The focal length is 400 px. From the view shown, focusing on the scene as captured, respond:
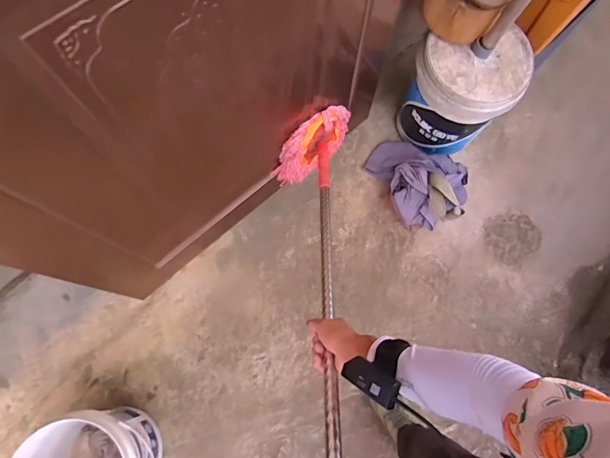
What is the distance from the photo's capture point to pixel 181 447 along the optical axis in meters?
1.114

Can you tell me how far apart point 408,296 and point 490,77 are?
645 millimetres

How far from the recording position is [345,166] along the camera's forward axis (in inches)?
52.21

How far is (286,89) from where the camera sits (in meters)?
0.825

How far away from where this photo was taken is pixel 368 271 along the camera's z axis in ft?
4.036

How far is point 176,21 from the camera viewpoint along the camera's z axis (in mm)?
499

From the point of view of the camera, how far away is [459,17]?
36.47 inches

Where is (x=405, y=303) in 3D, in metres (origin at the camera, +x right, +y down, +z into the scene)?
(0.304, 0.226, 1.193)

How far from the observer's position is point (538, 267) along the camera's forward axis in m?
1.215

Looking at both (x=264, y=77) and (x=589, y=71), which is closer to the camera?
(x=264, y=77)

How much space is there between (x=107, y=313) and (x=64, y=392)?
23.8cm

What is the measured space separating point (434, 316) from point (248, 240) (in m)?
0.606

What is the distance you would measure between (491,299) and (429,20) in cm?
81.4

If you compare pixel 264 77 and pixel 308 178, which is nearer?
pixel 264 77

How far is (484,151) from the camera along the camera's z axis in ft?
4.382

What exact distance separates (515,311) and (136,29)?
119.8 cm

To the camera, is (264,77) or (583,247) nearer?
(264,77)

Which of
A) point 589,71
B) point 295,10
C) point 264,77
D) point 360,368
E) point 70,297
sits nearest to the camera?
point 360,368

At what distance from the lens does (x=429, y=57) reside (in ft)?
3.329

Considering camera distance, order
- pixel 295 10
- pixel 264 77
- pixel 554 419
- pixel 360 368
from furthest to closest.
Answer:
pixel 264 77
pixel 295 10
pixel 360 368
pixel 554 419

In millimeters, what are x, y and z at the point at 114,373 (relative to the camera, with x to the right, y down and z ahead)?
(-546, 414, 1173)

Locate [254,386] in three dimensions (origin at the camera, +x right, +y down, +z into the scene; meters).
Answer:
(-0.142, 0.447, 1.139)

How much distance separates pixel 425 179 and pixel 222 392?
84.4cm
